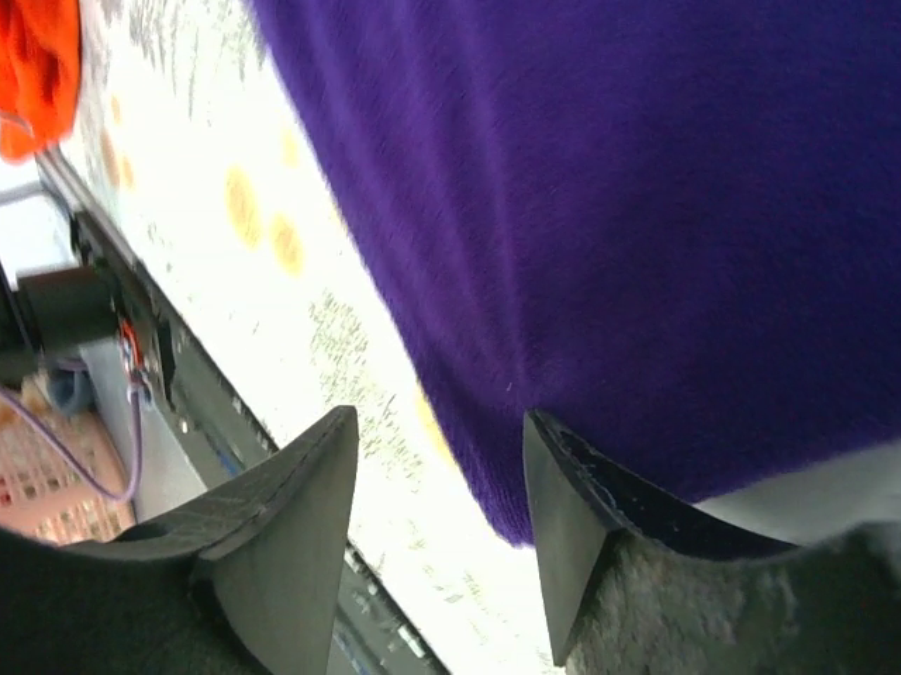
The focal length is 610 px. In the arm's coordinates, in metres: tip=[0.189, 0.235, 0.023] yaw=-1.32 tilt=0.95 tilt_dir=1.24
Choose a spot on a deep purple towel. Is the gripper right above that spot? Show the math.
Deep purple towel: pixel (684, 196)
Spot straight below the gripper: (495, 391)
Gap right in the picture ≈ 0.042 m
Gap up in the picture ≈ 0.056 m
Picture right, in the arm's axes = (cos(yaw), sin(yaw)) = (cos(-1.32), sin(-1.32)) = (0.248, -0.969)
Picture up, in the arm's axes = (-sin(yaw), cos(yaw)) = (0.969, 0.248)
Move = gap right × picture right + gap up × picture up = 0.042 × (0.248, -0.969) + 0.056 × (0.969, 0.248) = (0.065, -0.027) m
New position = tip + move = (0.189, 0.235) + (0.065, -0.027) = (0.254, 0.208) m
Distance to move = √(0.065² + (-0.027)²) = 0.070 m
Lined up (within 0.02 m)? 0.070 ≥ 0.02, so no
